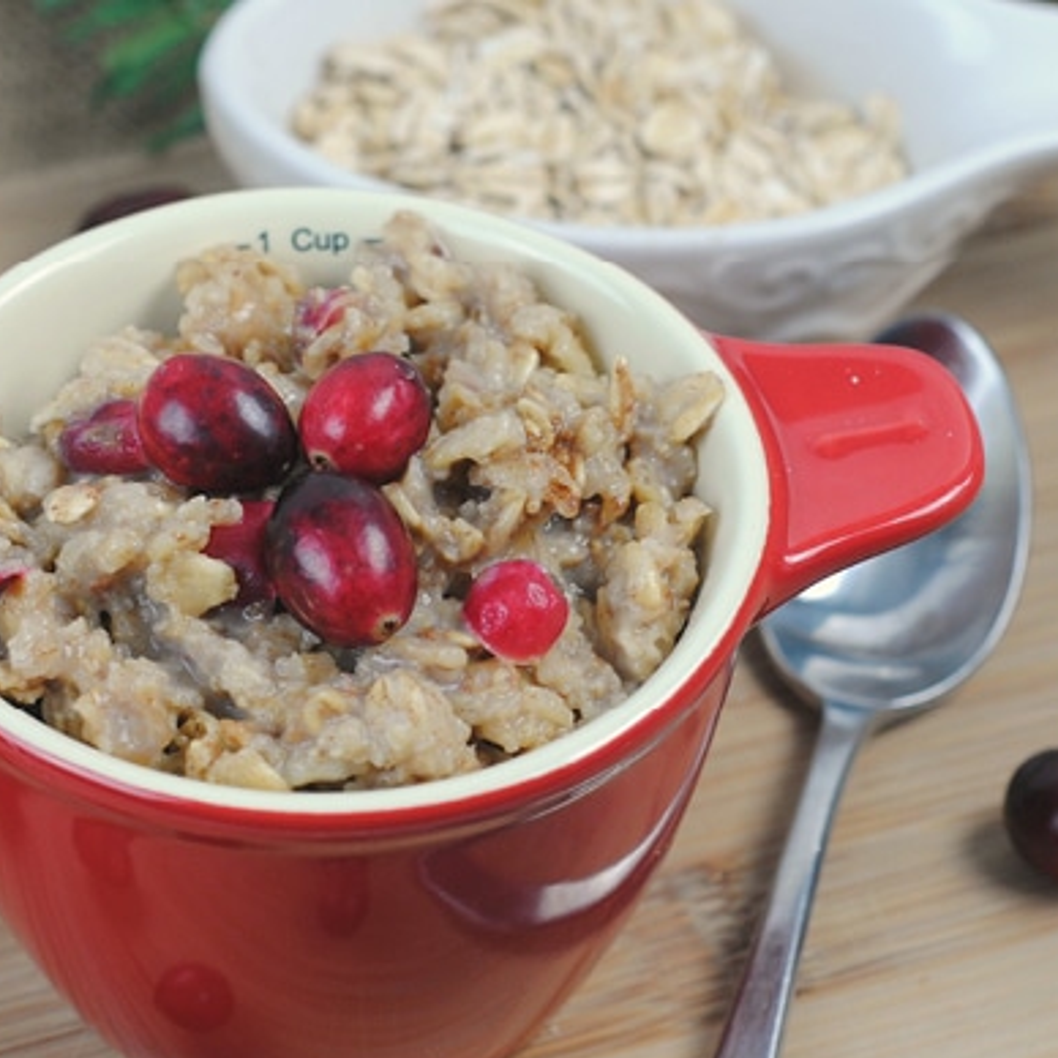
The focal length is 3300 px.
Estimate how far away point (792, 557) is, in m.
0.330
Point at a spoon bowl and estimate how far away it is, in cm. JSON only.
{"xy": [925, 579], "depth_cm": 41.2}
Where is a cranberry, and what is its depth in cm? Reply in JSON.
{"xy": [342, 560], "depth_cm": 31.3}
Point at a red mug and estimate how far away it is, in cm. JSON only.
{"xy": [424, 863], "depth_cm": 31.2}
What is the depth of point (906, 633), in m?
0.408
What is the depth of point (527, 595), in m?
0.317
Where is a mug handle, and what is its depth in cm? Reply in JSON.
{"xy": [852, 451], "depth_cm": 34.0}
